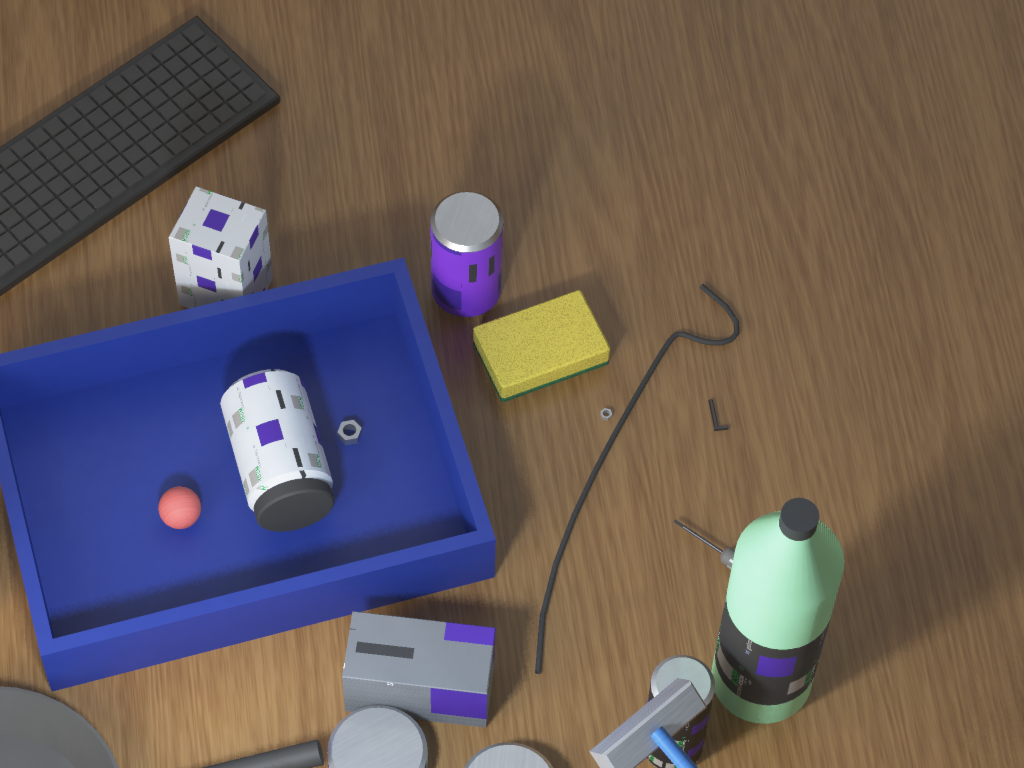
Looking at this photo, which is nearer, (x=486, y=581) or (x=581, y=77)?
(x=486, y=581)

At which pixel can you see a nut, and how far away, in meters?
[348,426], 2.563 meters

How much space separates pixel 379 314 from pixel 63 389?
0.299m

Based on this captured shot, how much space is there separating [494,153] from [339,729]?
0.631m

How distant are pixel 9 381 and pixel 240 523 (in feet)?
0.808

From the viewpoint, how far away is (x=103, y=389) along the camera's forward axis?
2584mm

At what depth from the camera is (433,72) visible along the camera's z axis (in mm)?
2772

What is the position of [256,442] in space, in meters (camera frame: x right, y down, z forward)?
(-0.225, 0.052, 2.478)

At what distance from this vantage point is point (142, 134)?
106.61 inches

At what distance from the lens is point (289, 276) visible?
2.651m

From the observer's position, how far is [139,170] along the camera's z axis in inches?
105.80

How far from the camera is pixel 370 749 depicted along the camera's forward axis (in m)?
2.379

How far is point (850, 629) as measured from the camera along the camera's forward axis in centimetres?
248.1

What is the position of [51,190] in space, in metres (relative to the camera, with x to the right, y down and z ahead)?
(-0.438, -0.184, 2.678)

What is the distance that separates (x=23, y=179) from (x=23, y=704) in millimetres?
550

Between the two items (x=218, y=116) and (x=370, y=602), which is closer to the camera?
(x=370, y=602)

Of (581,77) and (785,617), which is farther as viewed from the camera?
(581,77)

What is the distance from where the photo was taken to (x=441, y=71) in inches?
109.16
